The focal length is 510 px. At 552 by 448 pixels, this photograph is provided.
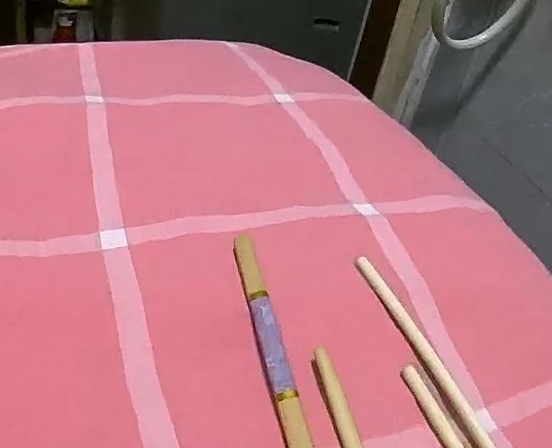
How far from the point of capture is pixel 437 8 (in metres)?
0.686

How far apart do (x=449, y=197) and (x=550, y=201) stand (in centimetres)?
59.1

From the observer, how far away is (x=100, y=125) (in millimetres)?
234

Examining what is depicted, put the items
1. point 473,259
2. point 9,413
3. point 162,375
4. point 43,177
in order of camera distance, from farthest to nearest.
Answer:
point 473,259 > point 43,177 > point 162,375 > point 9,413

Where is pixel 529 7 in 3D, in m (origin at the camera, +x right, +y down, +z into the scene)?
(0.416, -0.388, 0.723)

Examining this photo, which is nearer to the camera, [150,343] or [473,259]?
[150,343]

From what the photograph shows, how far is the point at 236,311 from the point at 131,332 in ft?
0.115

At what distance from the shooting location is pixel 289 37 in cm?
114.6

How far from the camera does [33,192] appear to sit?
188mm

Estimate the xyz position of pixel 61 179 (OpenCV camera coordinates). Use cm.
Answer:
(-8.8, -2.2, 19.8)

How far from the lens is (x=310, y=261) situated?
0.190m

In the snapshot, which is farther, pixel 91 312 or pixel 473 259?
pixel 473 259

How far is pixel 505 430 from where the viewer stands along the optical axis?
15.0cm

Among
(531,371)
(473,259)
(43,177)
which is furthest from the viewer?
(473,259)

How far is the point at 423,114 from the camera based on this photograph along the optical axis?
3.012 ft

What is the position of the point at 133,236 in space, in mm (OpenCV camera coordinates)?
(-52, 4, 182)

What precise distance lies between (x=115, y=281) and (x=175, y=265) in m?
0.022

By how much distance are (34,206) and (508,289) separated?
202mm

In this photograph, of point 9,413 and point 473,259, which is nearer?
point 9,413

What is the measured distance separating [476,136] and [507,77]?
5.22 inches

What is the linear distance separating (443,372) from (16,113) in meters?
0.228

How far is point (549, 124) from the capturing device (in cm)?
72.0

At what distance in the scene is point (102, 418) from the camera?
0.123 m
